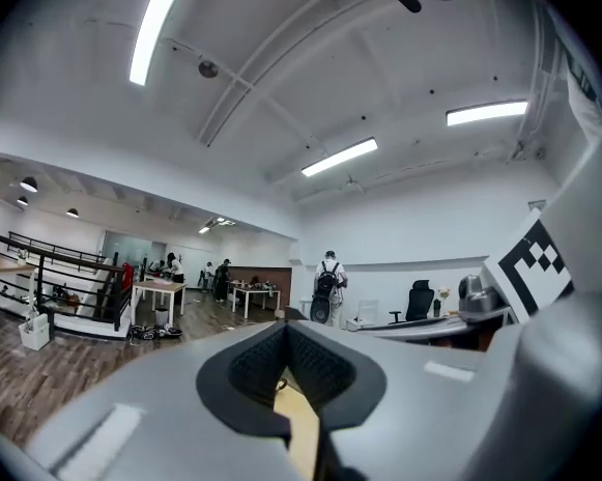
1. camera-to-pixel (171,209) minus camera-to-pixel (376,238)?
1.87 m
2. Could you check which is nearer to the camera, pixel (375,276) or pixel (270,236)?
pixel (375,276)
3. What's the depth to pixel (166,227)?
4.95 m
4. what depth is pixel (428,261) at
2.58 m
